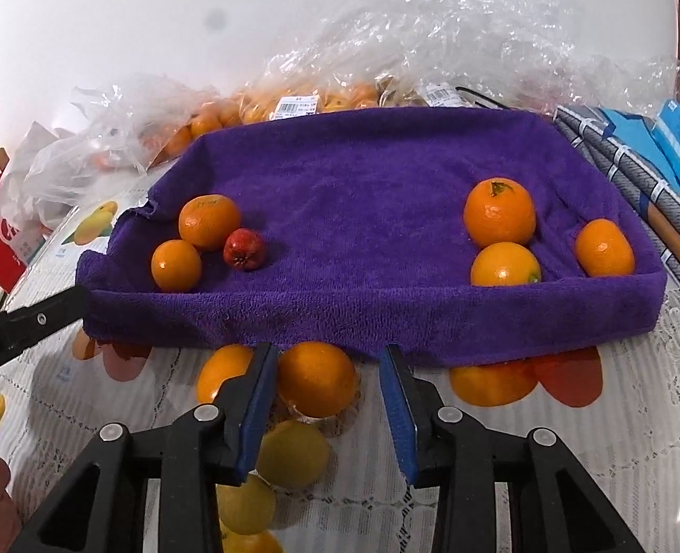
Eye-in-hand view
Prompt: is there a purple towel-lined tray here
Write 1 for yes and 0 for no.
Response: 1

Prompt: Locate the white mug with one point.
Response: I can't tell, because I don't see any white mug.

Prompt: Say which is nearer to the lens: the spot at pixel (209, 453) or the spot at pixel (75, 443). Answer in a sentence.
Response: That would be the spot at pixel (209, 453).

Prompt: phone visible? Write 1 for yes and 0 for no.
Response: 0

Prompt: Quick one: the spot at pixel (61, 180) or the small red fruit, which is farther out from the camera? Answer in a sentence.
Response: The spot at pixel (61, 180) sits farther back.

